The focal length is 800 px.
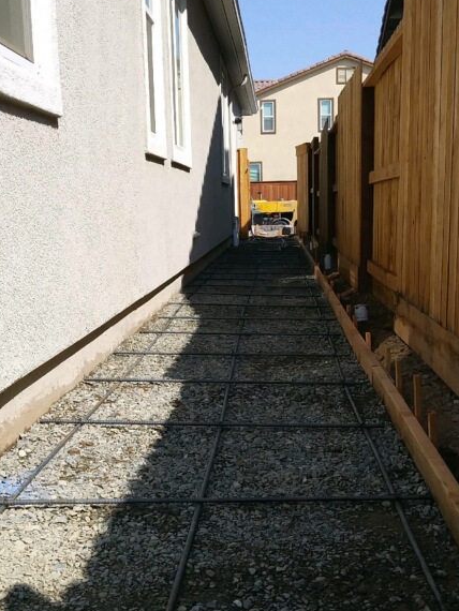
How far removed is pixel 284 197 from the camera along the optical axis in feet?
123

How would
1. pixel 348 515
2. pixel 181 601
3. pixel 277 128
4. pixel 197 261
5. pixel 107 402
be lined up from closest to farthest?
pixel 181 601 < pixel 348 515 < pixel 107 402 < pixel 197 261 < pixel 277 128

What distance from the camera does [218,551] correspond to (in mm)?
2791

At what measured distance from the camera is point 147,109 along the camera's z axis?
7.52 metres

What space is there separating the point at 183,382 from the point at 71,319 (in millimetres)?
915

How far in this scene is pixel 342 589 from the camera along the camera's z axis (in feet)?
8.16

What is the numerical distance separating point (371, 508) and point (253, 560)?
638 millimetres

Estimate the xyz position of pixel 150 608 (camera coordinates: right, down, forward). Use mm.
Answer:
(-243, 933, 2398)

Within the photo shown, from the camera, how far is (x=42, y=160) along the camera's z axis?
14.1 ft

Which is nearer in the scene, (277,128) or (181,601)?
(181,601)

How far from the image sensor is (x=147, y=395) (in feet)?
16.5

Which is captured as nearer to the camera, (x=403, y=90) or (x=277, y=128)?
(x=403, y=90)

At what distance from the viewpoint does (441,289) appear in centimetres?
471

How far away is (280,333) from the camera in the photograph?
723 cm

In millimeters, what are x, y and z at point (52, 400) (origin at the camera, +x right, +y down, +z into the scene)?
(-1044, 560, 4689)

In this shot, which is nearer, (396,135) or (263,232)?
(396,135)

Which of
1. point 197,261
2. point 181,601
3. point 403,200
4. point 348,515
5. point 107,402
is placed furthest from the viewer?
point 197,261

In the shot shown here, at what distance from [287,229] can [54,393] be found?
1087 inches

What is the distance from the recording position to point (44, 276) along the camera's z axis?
170 inches

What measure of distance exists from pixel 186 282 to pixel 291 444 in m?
7.09

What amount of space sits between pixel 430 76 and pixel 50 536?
3674mm

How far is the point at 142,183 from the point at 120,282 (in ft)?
4.29

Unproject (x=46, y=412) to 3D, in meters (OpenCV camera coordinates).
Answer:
(-1.05, 0.61, 4.57)
